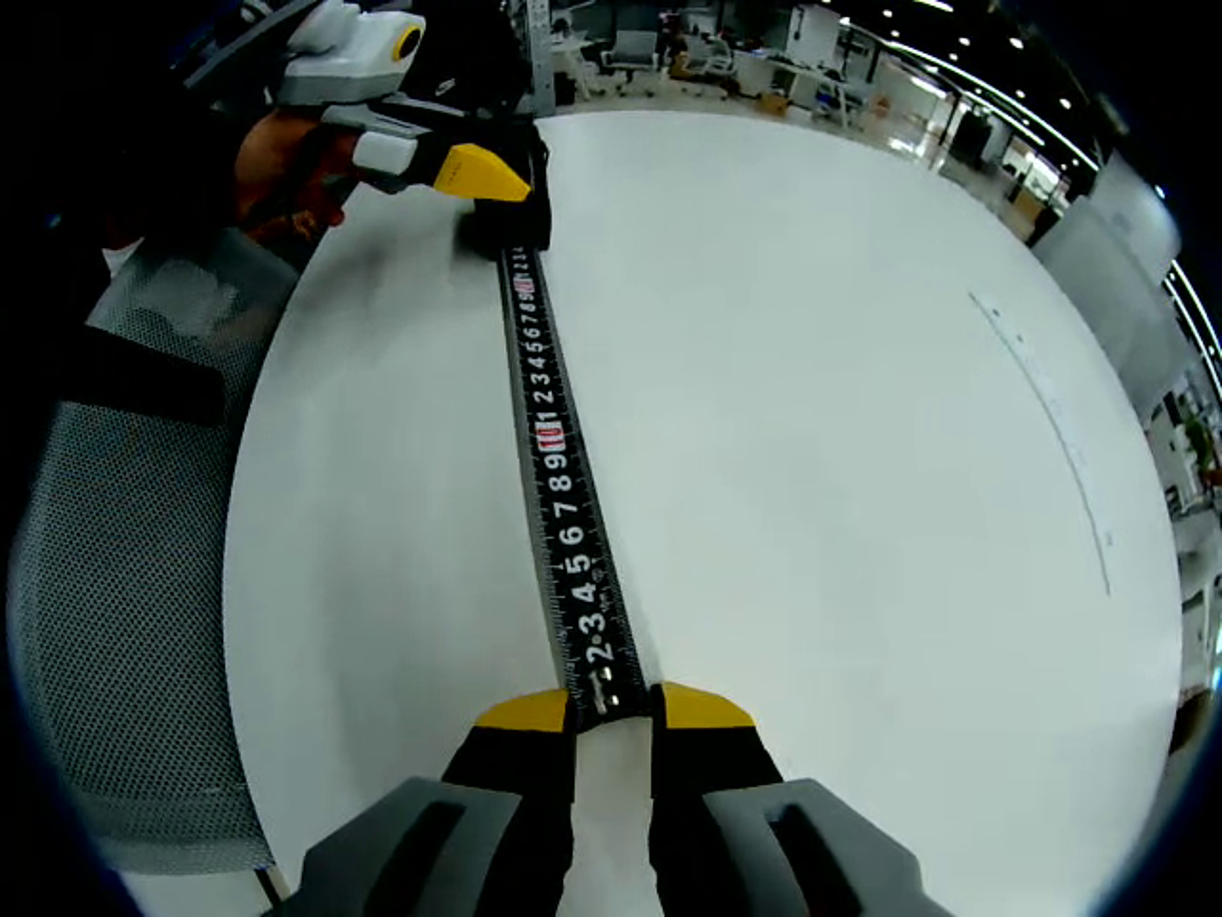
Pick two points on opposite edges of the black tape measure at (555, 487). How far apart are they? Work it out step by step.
Physical size ≈ 2.2 cm
Edges: (528, 494), (591, 478)
Size in pixels = √((591 - 528)² + (494 - 478)²) = 65 px
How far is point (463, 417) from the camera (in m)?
0.171
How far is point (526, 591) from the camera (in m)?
0.141
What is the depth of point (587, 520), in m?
0.130
